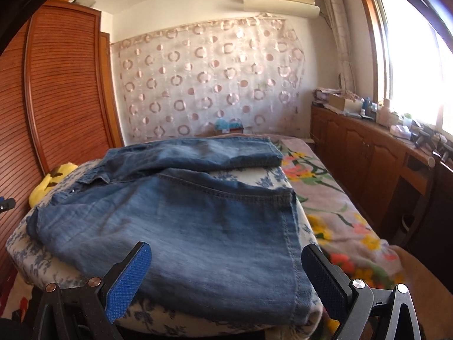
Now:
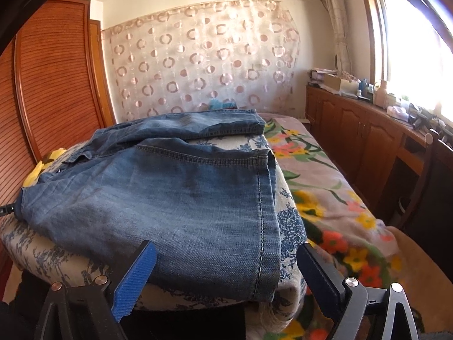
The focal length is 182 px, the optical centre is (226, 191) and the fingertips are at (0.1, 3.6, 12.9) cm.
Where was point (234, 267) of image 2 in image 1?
[277, 300]
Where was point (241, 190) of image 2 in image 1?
[269, 227]
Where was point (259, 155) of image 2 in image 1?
[283, 193]
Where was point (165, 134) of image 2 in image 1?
[188, 164]
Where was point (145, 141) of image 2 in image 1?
[169, 172]
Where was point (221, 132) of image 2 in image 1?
[241, 164]
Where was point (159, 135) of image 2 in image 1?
[182, 165]
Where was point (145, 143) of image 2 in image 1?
[170, 173]
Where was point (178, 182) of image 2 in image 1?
[208, 217]
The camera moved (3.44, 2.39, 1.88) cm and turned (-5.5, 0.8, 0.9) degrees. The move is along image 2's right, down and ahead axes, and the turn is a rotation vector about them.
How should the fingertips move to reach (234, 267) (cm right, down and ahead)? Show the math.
In image 1: (277, 300)
Lens distortion: too large to triangulate
Depth by eye ≈ 10.7 cm
Right of the camera ≈ 0.5 cm
Down from the camera ≈ 4.7 cm
Offset = (right, down, depth) - fingertips = (0.5, 4.7, 10.7) - (0.1, 3.6, 12.9) = (0.4, 1.1, -2.2) cm
Between the fingers? yes
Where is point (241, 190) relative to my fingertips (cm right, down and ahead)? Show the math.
In image 1: (269, 227)
Lens distortion: too large to triangulate
Depth by eye ≈ 20.1 cm
Right of the camera = (x - centre x) × depth / focal length = (241 - 226) × 20.1 / 182 = 1.7 cm
Down from the camera = (y - centre y) × depth / focal length = (190 - 191) × 20.1 / 182 = -0.1 cm
Offset = (right, down, depth) - fingertips = (1.7, -0.1, 20.1) - (0.1, 3.6, 12.9) = (1.6, -3.7, 7.2) cm
Between the fingers? no
